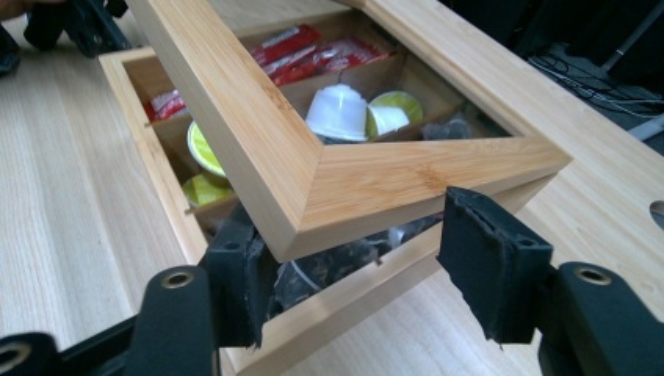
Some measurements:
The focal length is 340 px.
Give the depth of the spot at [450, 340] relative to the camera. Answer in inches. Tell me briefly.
From the lens, the spot at [450, 340] is about 8.8 inches away.
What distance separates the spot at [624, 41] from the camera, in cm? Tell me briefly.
The depth of the spot at [624, 41] is 167.8 centimeters.
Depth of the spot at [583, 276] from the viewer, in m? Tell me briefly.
Along the camera's viewing axis, the spot at [583, 276] is 0.064 meters out.
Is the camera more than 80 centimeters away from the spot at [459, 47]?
No.
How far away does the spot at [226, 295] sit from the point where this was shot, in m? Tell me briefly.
From where the picture was taken, the spot at [226, 295] is about 0.070 meters away.
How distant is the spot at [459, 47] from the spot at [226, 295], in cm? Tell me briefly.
The straight-line distance between the spot at [226, 295] and the spot at [459, 47] is 48.0 centimeters.
